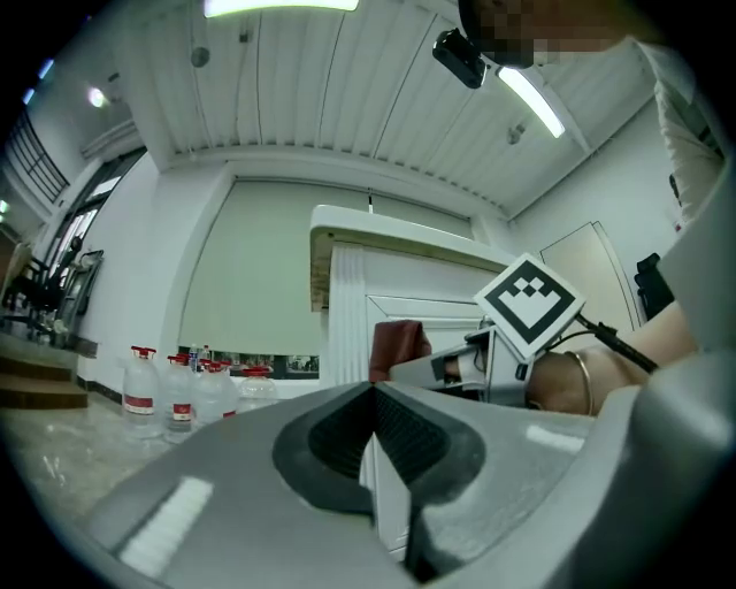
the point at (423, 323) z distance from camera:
28.5 centimeters
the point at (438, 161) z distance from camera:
192.3 centimeters
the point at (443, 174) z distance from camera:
210.4 centimeters
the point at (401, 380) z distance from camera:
17.7 centimeters
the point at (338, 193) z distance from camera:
196.3 centimeters
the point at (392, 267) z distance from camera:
30.3 centimeters
